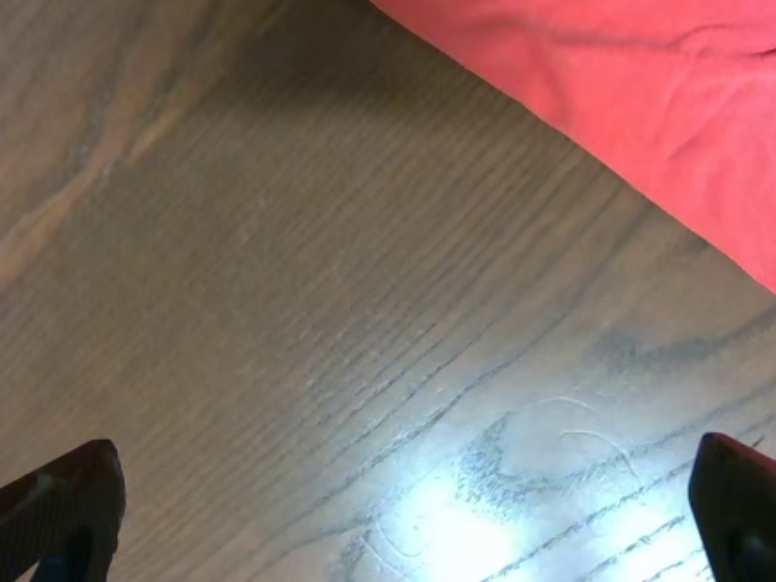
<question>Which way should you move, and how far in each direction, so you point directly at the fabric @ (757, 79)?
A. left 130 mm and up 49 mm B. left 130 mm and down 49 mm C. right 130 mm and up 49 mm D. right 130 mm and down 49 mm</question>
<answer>C.</answer>
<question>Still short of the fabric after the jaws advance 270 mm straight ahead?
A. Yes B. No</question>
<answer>B.</answer>
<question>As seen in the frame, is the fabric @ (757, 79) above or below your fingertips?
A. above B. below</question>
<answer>A.</answer>
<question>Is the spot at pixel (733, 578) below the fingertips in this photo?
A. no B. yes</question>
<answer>B.</answer>
